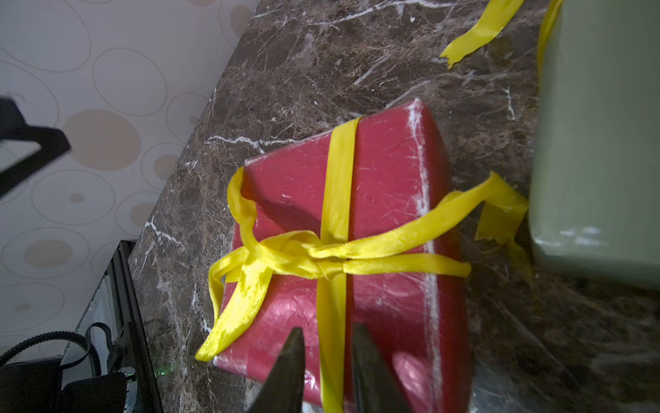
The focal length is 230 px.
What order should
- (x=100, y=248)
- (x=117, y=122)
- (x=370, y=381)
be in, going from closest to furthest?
(x=370, y=381)
(x=117, y=122)
(x=100, y=248)

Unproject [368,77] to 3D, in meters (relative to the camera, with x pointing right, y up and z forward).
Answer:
(0.039, 0.122, 0.236)

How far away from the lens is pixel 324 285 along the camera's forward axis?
0.107 metres

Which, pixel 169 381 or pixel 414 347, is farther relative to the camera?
pixel 169 381

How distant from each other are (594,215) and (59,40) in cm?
61.4

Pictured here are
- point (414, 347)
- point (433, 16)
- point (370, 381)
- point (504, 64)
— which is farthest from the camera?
point (433, 16)

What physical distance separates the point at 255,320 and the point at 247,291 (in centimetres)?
1.6

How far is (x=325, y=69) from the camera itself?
27.7 cm

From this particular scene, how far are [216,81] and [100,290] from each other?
1.580 ft

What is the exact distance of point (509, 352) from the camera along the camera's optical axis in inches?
5.01

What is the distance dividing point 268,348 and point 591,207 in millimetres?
143

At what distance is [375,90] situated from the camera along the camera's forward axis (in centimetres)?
22.6

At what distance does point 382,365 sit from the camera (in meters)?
0.072

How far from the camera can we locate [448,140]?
17.5 cm

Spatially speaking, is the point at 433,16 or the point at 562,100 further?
the point at 433,16

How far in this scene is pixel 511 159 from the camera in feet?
0.493

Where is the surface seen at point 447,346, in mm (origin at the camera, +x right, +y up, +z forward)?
(42, -47, 84)

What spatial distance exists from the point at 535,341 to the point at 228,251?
0.932 ft

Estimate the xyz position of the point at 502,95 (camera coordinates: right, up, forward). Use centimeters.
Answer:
(12.1, 7.3, 16.3)

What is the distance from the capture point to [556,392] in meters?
0.115

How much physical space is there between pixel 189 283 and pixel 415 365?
0.322m

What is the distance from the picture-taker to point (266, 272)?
0.399 ft

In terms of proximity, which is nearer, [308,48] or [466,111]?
[466,111]
